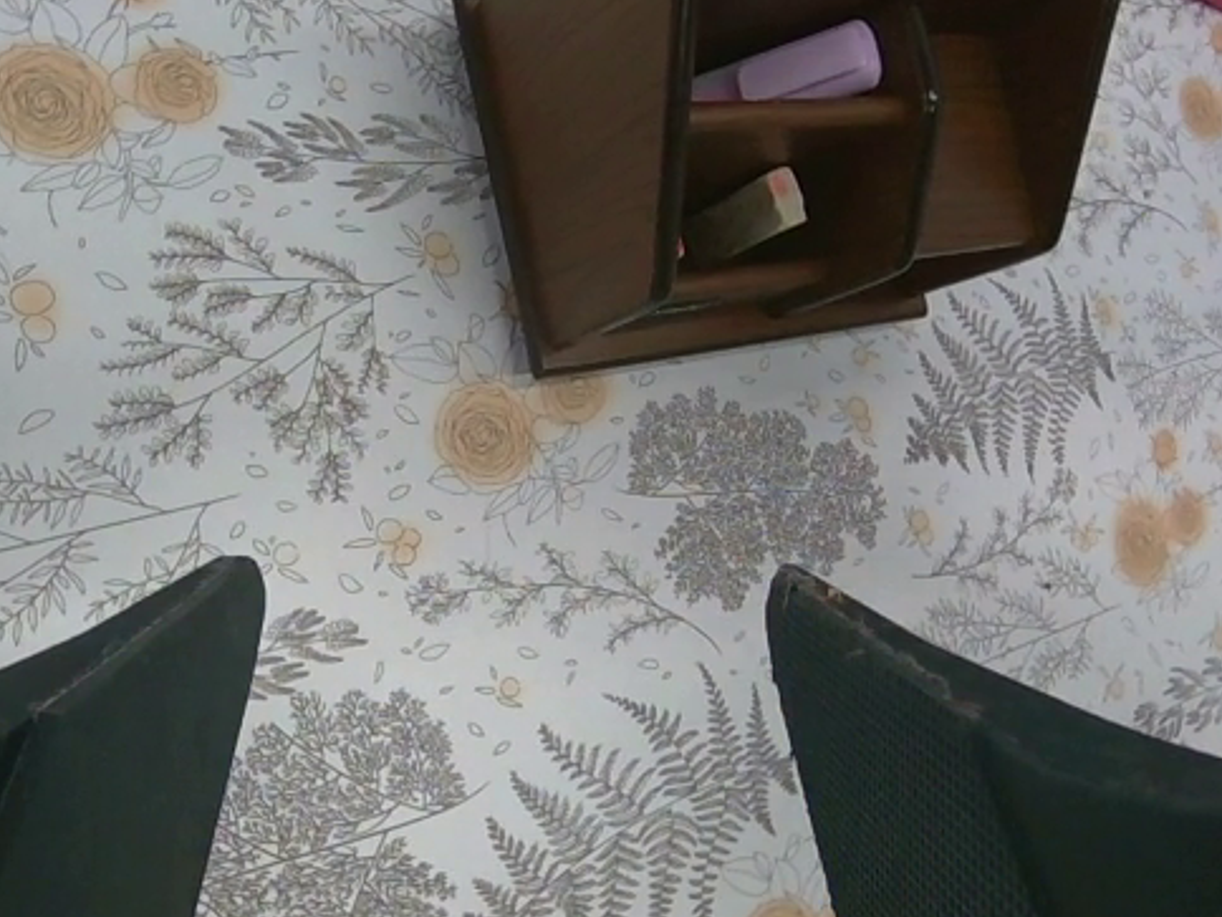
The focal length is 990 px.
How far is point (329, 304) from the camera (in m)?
0.348
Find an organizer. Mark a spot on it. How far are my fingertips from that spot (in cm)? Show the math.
Where the fingertips would meet: at (506, 584), depth ≈ 14.9 cm
Organizer: at (612, 102), depth ≈ 29.5 cm
Forward = object depth - fingertip depth = 29.5 - 14.9 = 14.6 cm
Right of the fingertips ≈ 3.0 cm
Down from the fingertips ≈ -12.6 cm
Total distance = √(forward² + right² + down²) = √(14.6² + 3.0² + (-12.6)²) = 19.5 cm
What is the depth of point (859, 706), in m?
0.107
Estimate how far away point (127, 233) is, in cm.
32.3
